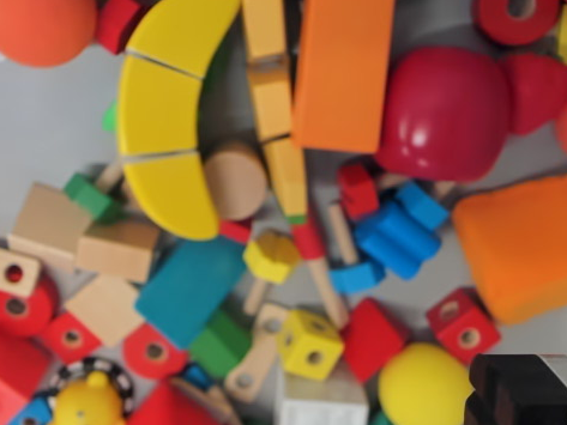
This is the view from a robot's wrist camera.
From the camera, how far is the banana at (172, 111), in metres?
I'd estimate 0.317 metres.
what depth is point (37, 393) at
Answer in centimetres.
It's 44.5 centimetres away.
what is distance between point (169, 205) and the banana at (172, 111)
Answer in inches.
2.0 inches or so.
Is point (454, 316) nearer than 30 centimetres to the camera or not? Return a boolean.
False
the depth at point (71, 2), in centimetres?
Somewhere near 30.3 centimetres.
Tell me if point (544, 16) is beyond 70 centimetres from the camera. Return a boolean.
False
